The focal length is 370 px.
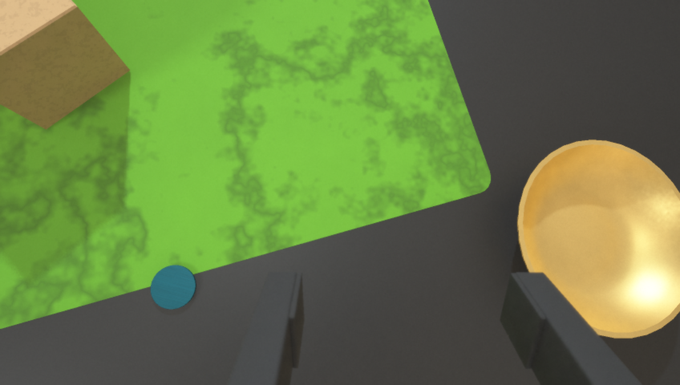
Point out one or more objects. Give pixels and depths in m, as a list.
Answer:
- box (51, 59): 0.179 m
- coin (173, 287): 0.202 m
- bowl (605, 236): 0.239 m

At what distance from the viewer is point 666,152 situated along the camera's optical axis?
263mm

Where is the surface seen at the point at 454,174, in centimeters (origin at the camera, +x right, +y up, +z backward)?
(7.4, 1.2, -23.8)

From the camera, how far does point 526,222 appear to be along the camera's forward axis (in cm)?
22.7

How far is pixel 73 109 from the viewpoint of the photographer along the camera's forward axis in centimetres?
21.4

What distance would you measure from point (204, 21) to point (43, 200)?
14.2 centimetres

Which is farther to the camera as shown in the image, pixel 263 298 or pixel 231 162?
pixel 231 162

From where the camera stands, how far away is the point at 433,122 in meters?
0.244

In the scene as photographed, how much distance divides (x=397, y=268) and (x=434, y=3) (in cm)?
18.8

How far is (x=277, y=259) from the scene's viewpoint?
0.214m

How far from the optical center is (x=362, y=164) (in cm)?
23.2

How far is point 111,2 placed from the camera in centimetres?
23.1

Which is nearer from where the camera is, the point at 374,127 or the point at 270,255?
the point at 270,255

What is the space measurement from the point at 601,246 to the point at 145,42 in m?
0.318

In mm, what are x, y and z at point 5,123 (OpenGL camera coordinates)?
(-191, 40, -209)

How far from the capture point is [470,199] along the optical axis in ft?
0.776

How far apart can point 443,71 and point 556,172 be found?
0.322 ft
